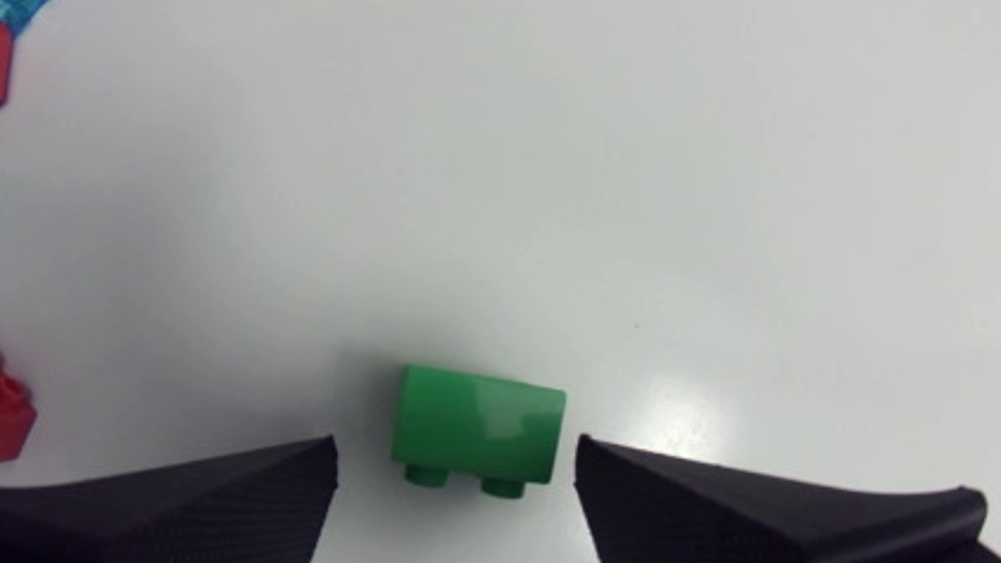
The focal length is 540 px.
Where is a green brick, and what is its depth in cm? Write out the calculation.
Location: (479, 426)
Edges: (392, 420), (557, 446)
Span in the image = √((557 − 392)² + (446 − 420)²) = 167 px
Actual span ≈ 3.2 cm
Depth = focal length × actual span ÷ span in the image = 540 × 3.2 ÷ 167 = 10.3 cm
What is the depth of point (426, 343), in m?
0.132
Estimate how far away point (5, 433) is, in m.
0.108
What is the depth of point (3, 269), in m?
0.122
